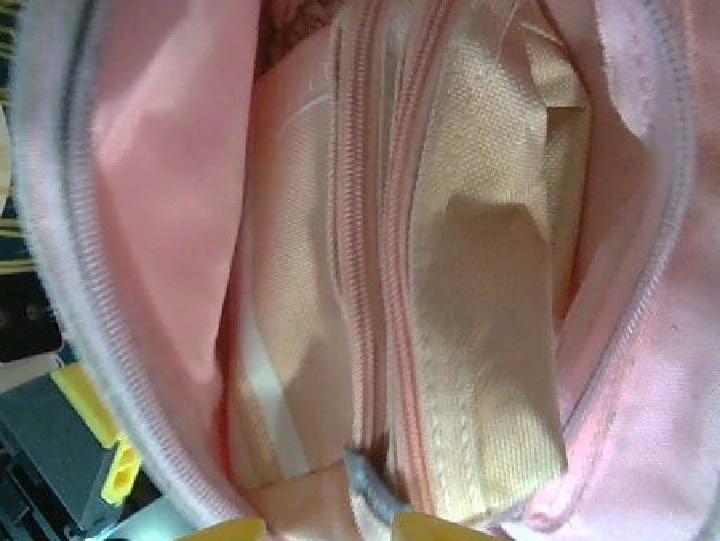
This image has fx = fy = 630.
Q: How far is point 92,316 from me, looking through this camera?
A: roughly 12.5cm
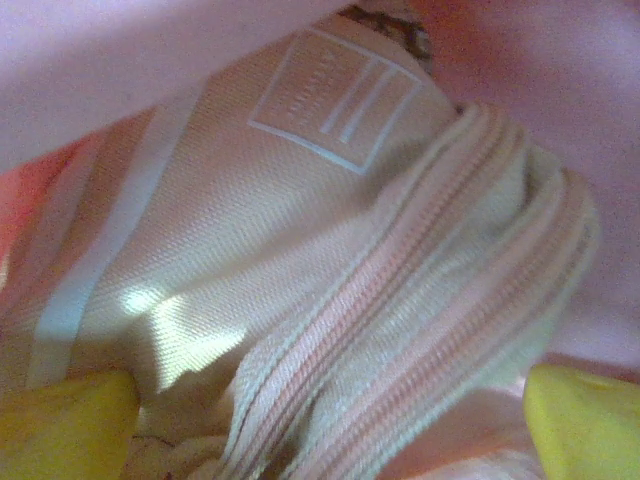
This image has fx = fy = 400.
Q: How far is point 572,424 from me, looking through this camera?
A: roughly 7.6cm
